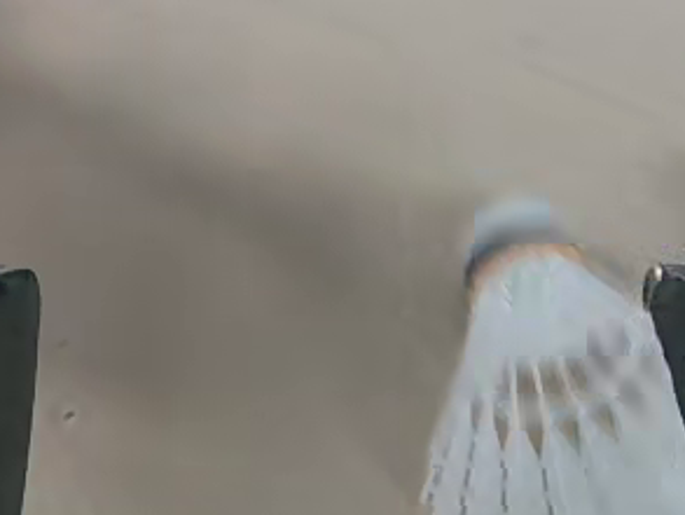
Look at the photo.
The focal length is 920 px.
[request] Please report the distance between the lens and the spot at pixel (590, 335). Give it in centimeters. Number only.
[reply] 20.9
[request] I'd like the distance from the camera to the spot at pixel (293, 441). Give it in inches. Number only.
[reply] 7.6
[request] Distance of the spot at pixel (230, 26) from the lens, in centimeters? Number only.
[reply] 28.5
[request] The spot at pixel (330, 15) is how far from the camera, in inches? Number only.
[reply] 11.3
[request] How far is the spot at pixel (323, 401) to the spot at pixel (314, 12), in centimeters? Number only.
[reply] 14.1
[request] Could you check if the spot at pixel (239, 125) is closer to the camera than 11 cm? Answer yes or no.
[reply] No
